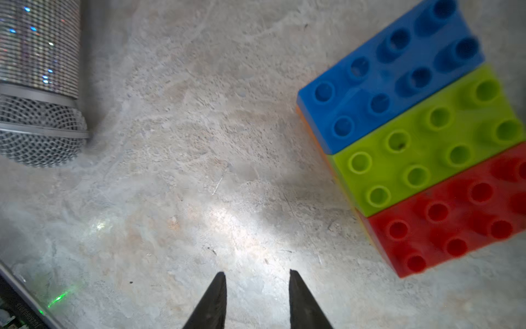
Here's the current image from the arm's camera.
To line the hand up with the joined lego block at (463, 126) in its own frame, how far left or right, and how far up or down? Right 8.0 cm / up 7.1 cm
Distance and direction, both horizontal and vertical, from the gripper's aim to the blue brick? Right 6.5 cm / up 9.6 cm
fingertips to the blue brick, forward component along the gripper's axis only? 2.2 cm
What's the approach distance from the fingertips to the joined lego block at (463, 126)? 1.0 cm
